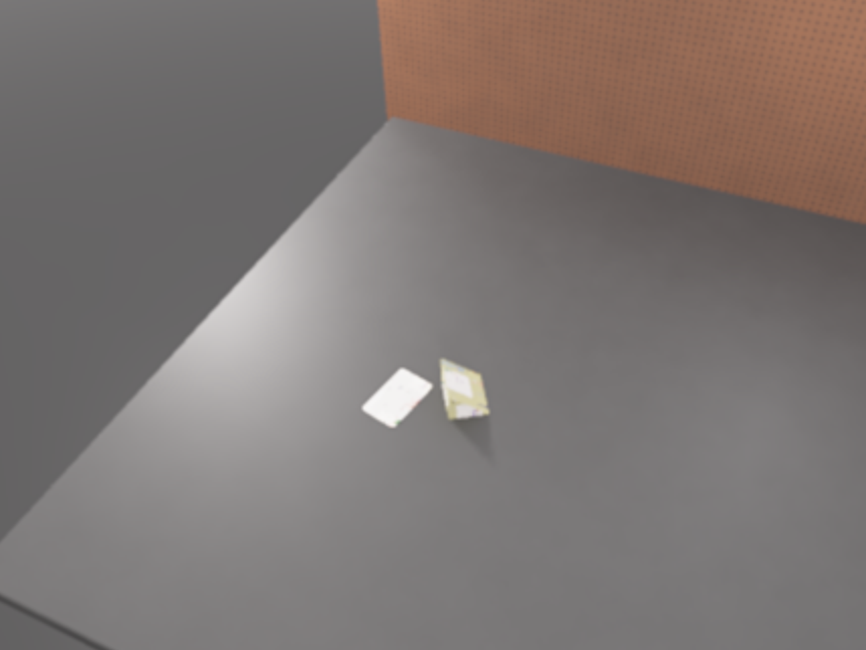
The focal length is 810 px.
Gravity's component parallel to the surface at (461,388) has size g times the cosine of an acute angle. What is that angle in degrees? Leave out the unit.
50
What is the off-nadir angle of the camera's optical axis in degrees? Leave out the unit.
44
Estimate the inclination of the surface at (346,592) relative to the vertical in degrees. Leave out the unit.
90
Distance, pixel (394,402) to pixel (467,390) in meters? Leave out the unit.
0.10
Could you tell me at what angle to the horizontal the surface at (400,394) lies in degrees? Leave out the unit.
0
